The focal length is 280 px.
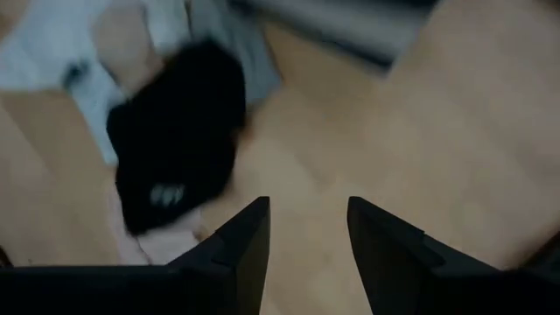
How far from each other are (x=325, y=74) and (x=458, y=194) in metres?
0.206

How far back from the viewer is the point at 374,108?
0.339 meters

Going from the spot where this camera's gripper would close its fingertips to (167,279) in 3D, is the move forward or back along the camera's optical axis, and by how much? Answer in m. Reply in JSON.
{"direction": "back", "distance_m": 0.074}

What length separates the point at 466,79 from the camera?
1.068ft

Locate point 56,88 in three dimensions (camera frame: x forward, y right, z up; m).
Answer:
(0.406, -0.326, 0.102)

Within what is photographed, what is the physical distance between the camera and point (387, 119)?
0.335m

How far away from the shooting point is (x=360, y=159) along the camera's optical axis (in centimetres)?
33.4

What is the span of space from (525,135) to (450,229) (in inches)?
5.23

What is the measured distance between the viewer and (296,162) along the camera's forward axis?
345 millimetres

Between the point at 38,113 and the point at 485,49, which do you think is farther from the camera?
the point at 38,113

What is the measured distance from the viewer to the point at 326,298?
31.8cm

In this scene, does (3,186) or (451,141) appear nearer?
(451,141)

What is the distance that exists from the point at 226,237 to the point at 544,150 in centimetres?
37.9

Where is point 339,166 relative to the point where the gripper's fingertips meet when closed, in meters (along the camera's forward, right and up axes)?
(0.228, 0.057, 0.009)

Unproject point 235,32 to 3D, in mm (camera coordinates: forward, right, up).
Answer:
(348, -56, 155)

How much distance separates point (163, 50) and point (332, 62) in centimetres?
22.3

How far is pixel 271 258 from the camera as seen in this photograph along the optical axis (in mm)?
334

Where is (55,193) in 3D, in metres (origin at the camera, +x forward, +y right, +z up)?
(0.393, -0.316, -0.049)

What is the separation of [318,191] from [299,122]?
0.284 feet

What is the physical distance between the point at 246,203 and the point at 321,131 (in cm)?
12.7

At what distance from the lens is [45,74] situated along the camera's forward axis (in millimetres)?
393

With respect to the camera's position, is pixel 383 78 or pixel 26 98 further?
pixel 26 98

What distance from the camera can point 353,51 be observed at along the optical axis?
32.0cm

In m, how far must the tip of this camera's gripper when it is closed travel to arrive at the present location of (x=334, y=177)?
0.233

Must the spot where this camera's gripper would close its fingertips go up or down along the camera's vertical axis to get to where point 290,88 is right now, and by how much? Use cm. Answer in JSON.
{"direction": "up", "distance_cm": 10.7}
